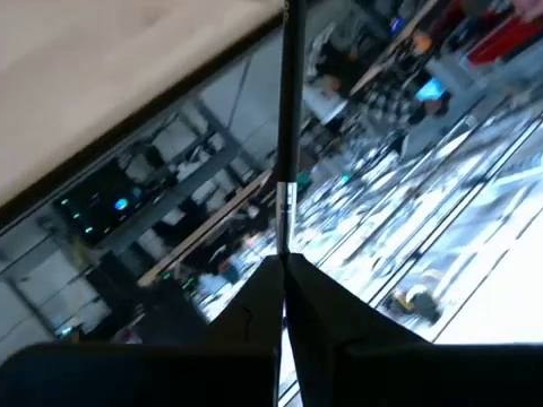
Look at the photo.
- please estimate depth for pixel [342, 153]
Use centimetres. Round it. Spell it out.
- four hundred seventy centimetres
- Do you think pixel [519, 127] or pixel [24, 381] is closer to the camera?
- pixel [24, 381]
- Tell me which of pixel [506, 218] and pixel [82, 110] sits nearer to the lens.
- pixel [82, 110]
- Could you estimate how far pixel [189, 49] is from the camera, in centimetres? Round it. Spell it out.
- thirty-six centimetres
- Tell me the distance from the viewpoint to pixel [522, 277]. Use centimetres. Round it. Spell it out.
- three hundred thirty-three centimetres
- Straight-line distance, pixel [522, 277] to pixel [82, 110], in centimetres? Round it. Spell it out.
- three hundred ninety centimetres
